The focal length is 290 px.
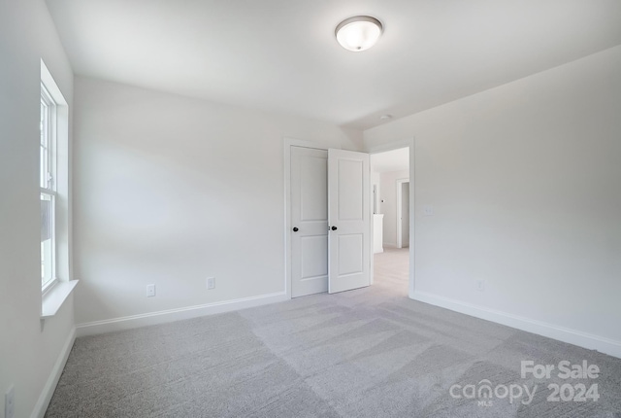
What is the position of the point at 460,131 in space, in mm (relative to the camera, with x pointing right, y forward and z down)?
(1697, 3285, -873)

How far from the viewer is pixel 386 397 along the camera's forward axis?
179 cm

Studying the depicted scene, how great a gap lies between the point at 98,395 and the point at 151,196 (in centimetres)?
175

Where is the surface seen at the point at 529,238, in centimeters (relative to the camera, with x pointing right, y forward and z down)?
(207, 274, 28)

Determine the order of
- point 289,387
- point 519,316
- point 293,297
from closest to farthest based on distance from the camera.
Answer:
point 289,387 → point 519,316 → point 293,297

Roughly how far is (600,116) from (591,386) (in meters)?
2.02

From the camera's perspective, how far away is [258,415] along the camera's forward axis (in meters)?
1.64

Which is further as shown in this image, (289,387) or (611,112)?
(611,112)

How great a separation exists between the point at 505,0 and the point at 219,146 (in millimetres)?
2776

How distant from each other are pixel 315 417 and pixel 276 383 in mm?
417

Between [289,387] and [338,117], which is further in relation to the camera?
[338,117]

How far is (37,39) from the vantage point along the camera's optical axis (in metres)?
1.64

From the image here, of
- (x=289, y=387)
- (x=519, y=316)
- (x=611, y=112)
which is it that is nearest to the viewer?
(x=289, y=387)

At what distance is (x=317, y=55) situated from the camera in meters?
2.33

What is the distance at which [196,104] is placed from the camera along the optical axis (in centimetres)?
321

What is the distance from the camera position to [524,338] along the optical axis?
259 cm

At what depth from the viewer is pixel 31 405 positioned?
1.49 metres

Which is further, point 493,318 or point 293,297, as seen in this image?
point 293,297

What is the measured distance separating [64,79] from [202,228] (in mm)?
1728

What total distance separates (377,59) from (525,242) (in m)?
2.19

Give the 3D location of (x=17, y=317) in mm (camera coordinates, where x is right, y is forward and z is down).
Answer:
(-1355, 1345, 501)

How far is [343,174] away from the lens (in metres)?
4.20

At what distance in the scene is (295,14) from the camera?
6.01ft
